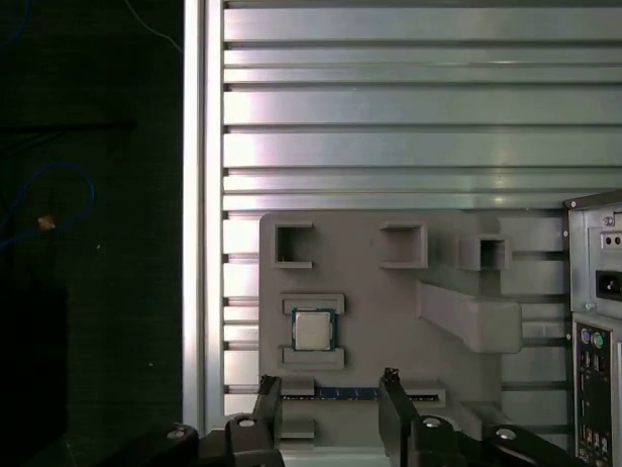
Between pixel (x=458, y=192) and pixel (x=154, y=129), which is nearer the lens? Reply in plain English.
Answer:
Pixel (x=458, y=192).
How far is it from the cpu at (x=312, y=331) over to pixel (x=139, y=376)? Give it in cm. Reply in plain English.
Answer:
They're about 105.4 cm apart.
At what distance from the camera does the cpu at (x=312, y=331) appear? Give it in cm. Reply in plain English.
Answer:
That's 34.5 cm.
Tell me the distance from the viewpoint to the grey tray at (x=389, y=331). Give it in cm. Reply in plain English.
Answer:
That's 35.9 cm.
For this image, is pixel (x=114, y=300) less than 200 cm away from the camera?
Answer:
Yes
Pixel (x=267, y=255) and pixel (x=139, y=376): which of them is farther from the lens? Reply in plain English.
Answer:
pixel (x=139, y=376)
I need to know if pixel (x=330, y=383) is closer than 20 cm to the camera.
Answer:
No
